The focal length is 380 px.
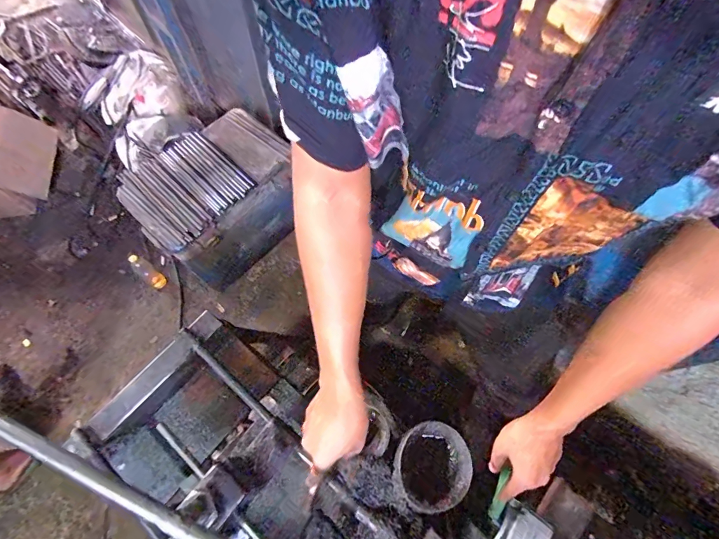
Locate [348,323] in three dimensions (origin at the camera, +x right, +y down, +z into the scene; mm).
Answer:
(-13, 61, 426)

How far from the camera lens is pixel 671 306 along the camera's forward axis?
36.7cm

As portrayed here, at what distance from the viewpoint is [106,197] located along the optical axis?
1547mm

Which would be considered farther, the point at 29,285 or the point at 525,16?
the point at 29,285

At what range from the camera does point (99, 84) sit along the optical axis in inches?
68.02

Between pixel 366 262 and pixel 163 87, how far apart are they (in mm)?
1611

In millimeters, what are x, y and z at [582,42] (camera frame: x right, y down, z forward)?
(111, -113, 190)

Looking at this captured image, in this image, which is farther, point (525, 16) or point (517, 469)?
point (517, 469)

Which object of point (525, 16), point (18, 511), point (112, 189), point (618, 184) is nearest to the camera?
point (525, 16)

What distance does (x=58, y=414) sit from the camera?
3.983 ft

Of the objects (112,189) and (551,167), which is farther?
(112,189)

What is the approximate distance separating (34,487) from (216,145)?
1.192 meters

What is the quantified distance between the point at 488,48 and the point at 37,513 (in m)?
1.637

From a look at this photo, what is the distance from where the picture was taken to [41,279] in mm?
1401

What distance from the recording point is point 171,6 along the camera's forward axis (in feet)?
4.234

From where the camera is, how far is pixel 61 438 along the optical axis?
119.6 cm

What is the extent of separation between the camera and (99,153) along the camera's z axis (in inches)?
62.58

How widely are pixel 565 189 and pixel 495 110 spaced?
85 mm

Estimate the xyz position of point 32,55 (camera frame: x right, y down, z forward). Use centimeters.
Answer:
(-164.1, -107.2, 191.4)

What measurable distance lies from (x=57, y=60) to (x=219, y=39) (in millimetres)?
990

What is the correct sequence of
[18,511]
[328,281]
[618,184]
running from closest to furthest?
[618,184] → [328,281] → [18,511]

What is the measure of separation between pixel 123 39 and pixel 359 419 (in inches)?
89.76

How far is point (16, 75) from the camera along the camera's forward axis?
166.9 cm
